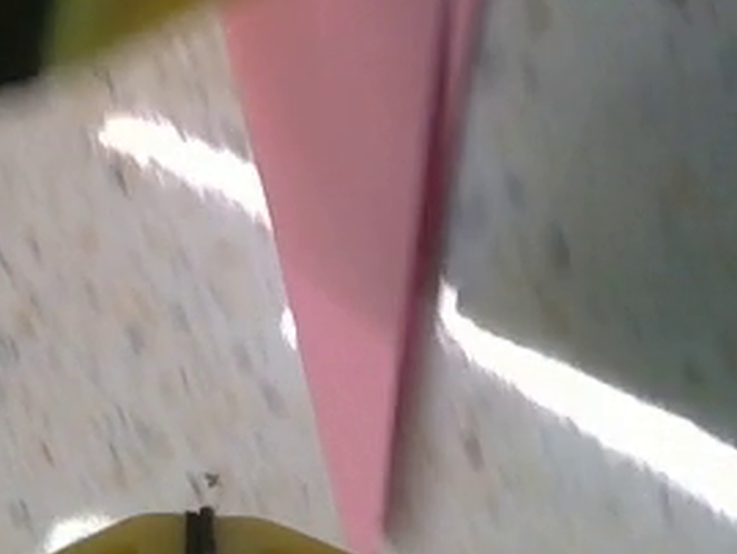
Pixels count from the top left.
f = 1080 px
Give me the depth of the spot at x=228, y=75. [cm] I'd say 12.3 centimeters.
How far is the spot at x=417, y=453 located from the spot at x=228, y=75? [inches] Looks like 1.9 inches.
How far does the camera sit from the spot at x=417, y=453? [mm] It's about 130 millimeters away.
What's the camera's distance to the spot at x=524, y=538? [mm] I'd say 128 millimeters.
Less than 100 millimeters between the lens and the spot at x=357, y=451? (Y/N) N
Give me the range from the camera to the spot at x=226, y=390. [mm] Roughly 138 millimeters from the viewpoint.
